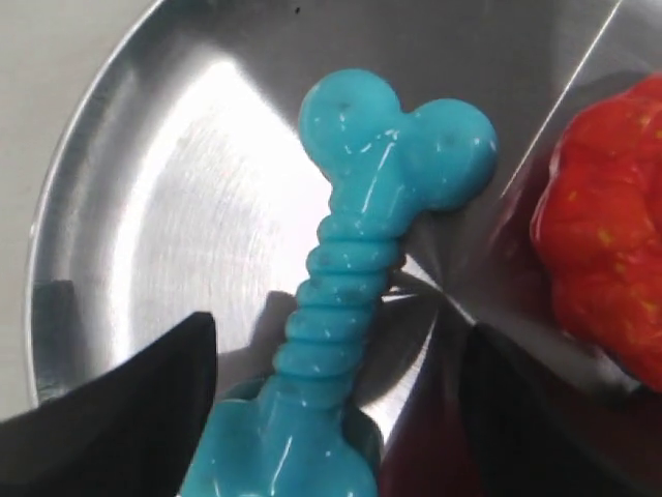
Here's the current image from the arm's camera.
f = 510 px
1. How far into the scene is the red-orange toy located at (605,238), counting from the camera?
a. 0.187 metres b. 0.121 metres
b
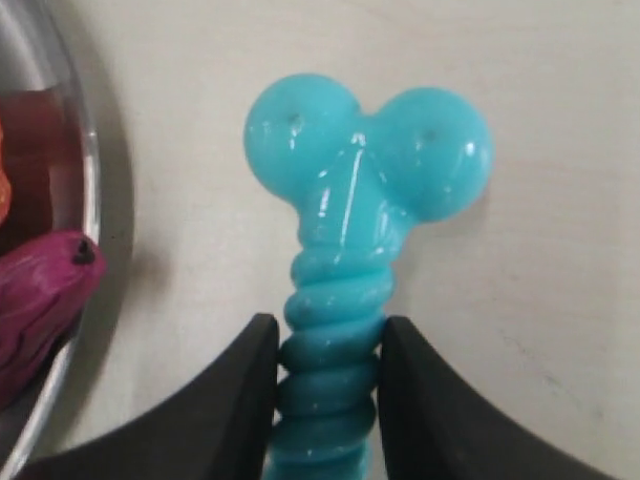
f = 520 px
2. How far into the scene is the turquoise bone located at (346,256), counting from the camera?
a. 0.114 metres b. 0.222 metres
a
